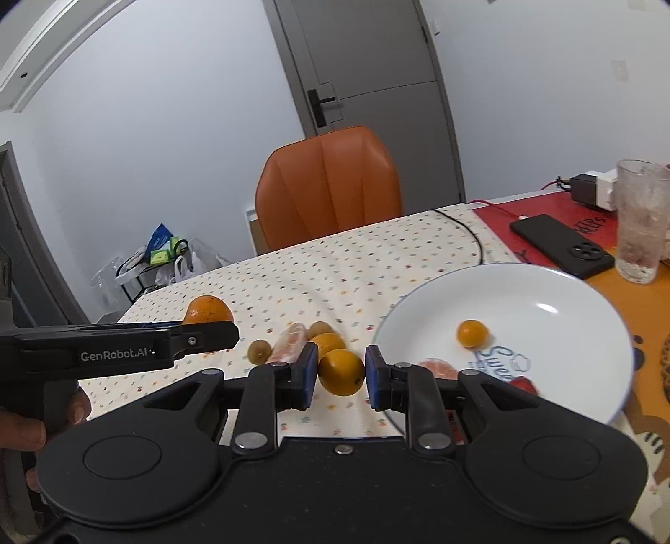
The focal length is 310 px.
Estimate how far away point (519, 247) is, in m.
0.37
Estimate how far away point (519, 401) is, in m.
0.07
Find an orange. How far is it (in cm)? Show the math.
Location: (340, 367)
Opposite edges: (341, 349), (341, 396)
Span in the image = 396 − 349 = 47 px
Physical span ≈ 2.0 cm
Distance = focal length × physical span / span in the image = 310 × 2.0 / 47 = 13.2 cm
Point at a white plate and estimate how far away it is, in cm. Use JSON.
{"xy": [557, 333], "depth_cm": 21.9}
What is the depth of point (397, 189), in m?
0.89
